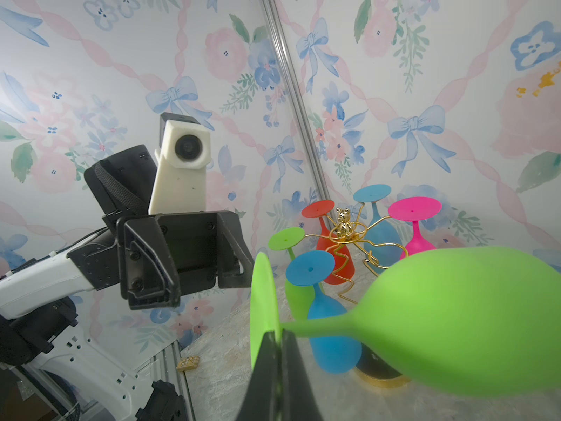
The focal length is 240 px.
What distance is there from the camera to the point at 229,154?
2.545 ft

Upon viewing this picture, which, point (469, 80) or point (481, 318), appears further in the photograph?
point (469, 80)

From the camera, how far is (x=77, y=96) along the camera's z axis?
0.555 metres

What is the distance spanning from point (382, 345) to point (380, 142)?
670mm

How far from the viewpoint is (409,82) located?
560 millimetres

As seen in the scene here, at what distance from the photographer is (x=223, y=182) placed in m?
0.780

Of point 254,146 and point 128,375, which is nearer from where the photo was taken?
point 128,375

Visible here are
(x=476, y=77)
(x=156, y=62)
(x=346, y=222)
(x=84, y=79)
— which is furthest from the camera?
(x=156, y=62)

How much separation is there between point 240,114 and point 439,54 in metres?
0.547

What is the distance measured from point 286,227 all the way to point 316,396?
887mm

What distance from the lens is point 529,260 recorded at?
139mm

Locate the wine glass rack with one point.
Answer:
[343, 227]

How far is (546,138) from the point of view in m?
0.420

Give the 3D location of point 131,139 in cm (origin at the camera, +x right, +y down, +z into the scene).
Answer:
(-39.7, -17.8, 62.4)

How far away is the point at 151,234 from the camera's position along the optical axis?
0.542 feet

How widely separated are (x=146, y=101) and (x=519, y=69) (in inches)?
31.68

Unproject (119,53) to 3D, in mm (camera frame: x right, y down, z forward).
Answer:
(-402, -367, 582)

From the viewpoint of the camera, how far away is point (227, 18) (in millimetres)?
719
